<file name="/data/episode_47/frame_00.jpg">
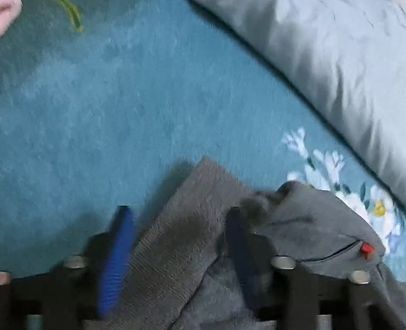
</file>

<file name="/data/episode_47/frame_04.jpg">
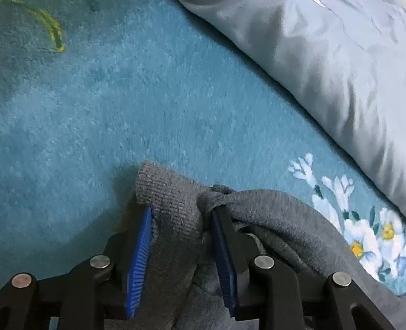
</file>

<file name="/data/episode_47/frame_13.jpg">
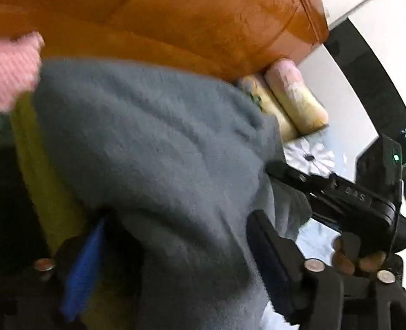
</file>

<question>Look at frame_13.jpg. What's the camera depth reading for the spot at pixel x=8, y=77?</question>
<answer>30.7 cm</answer>
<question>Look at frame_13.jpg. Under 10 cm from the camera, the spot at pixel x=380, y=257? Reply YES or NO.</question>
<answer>NO</answer>
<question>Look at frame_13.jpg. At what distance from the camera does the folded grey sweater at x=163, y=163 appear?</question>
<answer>11.5 cm</answer>
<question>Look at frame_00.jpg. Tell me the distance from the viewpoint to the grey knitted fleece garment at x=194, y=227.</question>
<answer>14.9 cm</answer>
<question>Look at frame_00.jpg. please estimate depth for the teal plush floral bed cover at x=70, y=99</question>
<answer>15.5 cm</answer>
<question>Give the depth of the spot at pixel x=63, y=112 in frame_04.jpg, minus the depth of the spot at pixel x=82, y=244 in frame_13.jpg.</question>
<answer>6.0 cm</answer>
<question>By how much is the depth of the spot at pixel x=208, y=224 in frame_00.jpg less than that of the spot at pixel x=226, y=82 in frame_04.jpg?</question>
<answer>5.5 cm</answer>
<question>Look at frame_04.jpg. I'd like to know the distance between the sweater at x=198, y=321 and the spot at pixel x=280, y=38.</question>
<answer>21.8 cm</answer>
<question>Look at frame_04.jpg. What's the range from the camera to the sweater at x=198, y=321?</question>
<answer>13.9 cm</answer>
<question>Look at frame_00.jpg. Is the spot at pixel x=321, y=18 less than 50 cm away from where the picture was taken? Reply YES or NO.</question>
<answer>YES</answer>
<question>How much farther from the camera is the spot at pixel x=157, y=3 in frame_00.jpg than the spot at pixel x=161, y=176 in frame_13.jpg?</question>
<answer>10.4 cm</answer>
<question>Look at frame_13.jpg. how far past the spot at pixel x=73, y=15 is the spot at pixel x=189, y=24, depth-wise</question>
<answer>21.8 cm</answer>
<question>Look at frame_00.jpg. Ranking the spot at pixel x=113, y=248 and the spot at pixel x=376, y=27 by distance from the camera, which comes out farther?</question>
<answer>The spot at pixel x=376, y=27</answer>
